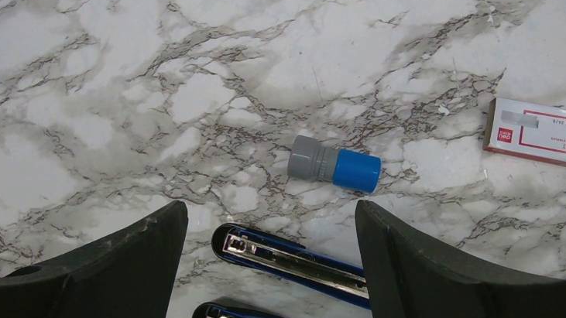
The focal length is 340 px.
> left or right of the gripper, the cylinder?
right
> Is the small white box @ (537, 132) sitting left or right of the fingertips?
right
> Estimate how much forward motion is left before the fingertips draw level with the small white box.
about 89 millimeters
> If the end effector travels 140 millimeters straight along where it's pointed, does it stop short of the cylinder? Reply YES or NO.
NO
